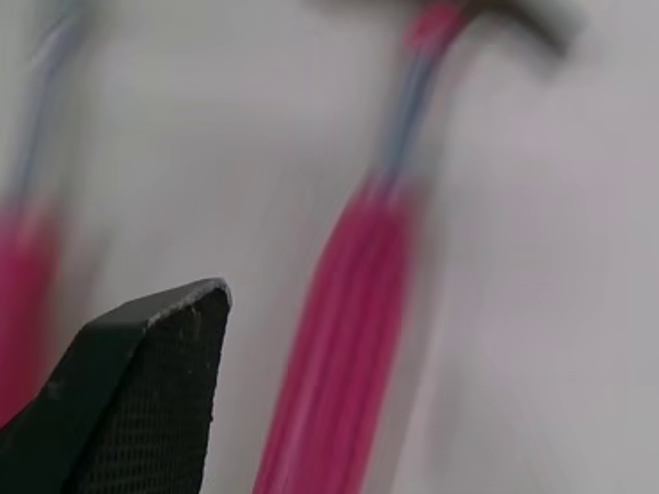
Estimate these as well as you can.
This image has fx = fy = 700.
true distance the point at 32,256 to the point at 54,379 - 96 millimetres
the point at 32,256 distance from lens - 158 millimetres
more distant: the point at 54,379 or the point at 452,454 - The point at 452,454
farther from lens, the point at 423,425 or the point at 597,55 - The point at 597,55
the point at 333,448 distance to camera - 136 millimetres
the point at 485,471 depth estimate - 134 millimetres
spatial distance the point at 485,471 to the point at 452,454 - 7 millimetres
